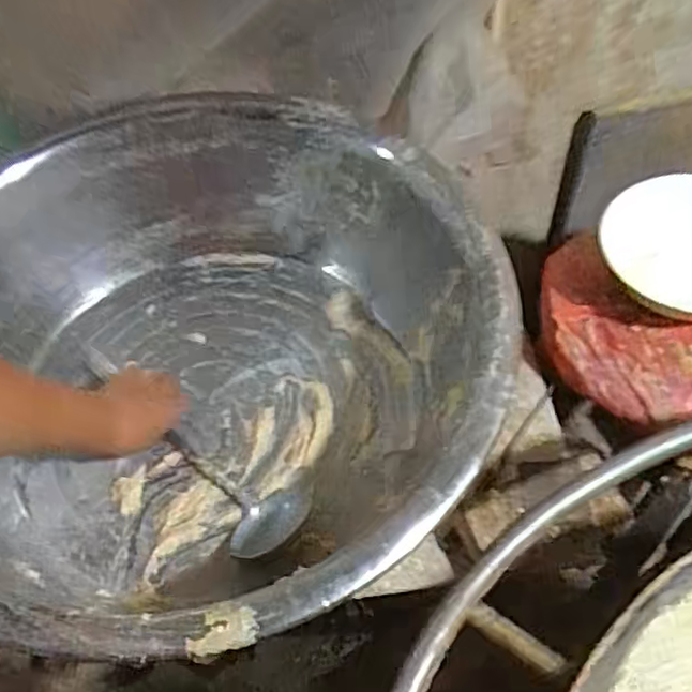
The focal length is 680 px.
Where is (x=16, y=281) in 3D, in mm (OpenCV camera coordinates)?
(-380, -73, 785)

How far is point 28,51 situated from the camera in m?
0.741

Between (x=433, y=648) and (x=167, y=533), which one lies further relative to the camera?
(x=167, y=533)

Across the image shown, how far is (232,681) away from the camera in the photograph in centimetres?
121.2

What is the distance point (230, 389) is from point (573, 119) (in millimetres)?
575

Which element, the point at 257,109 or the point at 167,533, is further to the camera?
the point at 257,109

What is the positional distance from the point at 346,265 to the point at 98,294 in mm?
318

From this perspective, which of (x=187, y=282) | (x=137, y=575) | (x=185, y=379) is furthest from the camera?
(x=187, y=282)

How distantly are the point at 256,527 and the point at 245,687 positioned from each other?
27.85 inches

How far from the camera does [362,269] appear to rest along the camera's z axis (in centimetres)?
84.7

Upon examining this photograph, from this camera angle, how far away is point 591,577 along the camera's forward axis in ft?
2.064

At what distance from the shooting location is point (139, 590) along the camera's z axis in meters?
0.637

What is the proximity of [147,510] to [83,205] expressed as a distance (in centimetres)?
38.8

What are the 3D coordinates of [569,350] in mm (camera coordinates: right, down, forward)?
(234, 7, 734)

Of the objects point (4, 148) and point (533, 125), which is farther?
point (533, 125)

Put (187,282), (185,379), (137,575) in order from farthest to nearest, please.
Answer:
(187,282) > (185,379) > (137,575)

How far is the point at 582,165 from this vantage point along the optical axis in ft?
3.261

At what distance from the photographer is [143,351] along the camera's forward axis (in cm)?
82.9

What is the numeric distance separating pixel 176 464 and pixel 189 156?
0.370 m

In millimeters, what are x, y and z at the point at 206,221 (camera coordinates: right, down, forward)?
(-178, -155, 880)

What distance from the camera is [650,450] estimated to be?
52.8 cm

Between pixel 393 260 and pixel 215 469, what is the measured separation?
0.316 meters

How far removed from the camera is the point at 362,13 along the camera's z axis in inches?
31.54
